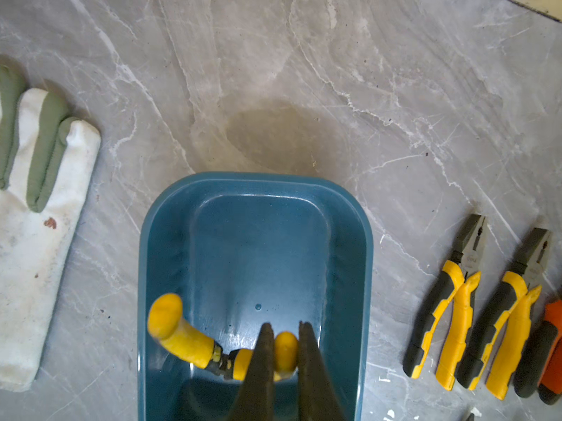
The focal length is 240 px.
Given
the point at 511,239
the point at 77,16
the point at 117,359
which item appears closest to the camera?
the point at 77,16

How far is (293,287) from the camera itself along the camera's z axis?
0.774 ft

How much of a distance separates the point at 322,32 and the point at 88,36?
0.21m

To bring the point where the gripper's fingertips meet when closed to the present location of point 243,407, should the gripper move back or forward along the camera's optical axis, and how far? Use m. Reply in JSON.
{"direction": "back", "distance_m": 0.037}

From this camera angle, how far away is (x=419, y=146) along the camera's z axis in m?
0.24

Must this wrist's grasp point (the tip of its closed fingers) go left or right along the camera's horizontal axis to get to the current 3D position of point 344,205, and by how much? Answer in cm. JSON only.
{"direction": "right", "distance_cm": 4.8}

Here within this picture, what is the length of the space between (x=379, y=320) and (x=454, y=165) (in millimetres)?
169

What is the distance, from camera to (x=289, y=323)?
24.0 centimetres

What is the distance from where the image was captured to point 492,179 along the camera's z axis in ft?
0.81

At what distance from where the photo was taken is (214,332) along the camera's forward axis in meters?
0.23

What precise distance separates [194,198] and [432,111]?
243 mm

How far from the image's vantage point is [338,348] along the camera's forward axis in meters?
0.22

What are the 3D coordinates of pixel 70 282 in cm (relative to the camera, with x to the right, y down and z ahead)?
(-19.7, 6.3, 22.1)

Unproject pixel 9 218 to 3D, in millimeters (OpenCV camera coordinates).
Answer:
(-232, 6, 201)

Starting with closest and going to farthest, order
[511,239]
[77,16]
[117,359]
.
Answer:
[77,16] → [117,359] → [511,239]

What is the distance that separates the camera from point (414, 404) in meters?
0.27

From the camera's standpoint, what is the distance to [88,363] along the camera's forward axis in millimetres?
231

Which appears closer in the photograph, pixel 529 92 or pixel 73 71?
pixel 73 71

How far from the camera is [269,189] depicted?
21.6 cm

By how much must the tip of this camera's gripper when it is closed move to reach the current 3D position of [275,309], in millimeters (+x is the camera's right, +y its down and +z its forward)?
(-5, 45, 140)

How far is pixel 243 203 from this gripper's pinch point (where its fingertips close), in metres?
0.14

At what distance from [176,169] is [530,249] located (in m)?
0.36

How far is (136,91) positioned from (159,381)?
23.0cm

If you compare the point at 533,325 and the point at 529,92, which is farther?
the point at 533,325

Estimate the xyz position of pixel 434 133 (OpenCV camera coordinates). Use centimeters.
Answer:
(15.5, -7.3, 23.6)

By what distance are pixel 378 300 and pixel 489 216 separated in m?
0.14

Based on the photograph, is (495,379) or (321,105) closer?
(321,105)
